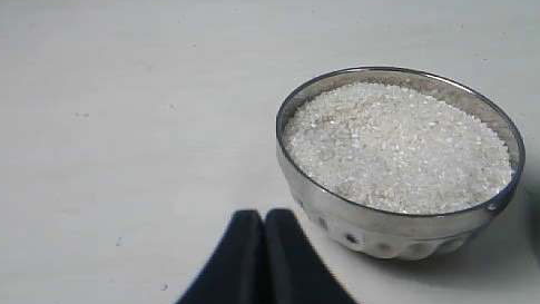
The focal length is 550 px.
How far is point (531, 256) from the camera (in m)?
0.323
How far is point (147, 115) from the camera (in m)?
0.444
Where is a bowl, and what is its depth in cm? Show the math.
Location: (378, 233)
Edge pixels: (280, 163), (523, 163)
Span in the image = 523 − 280 = 243 px
True span ≈ 13.1 cm
Distance = focal length × true span ÷ span in the image = 550 × 13.1 ÷ 243 = 29.7 cm
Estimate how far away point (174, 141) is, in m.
0.415
